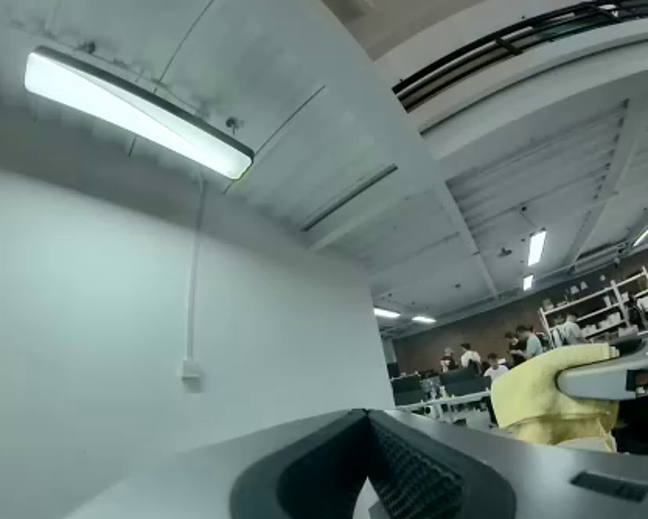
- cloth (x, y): column 555, row 398
